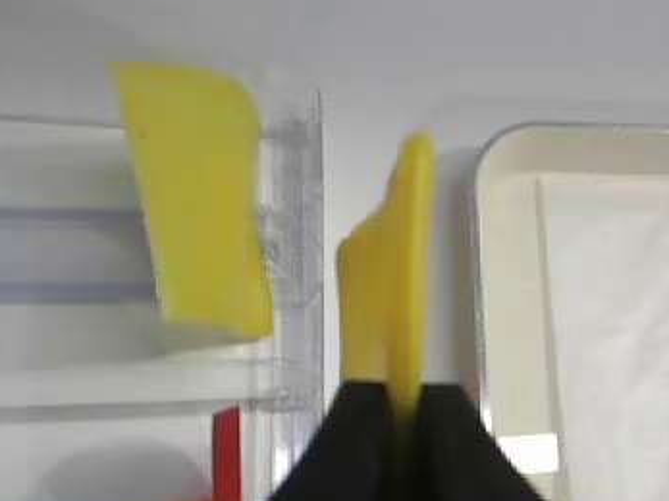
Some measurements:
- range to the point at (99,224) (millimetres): 350
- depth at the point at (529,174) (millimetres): 366
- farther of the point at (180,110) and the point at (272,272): point at (272,272)
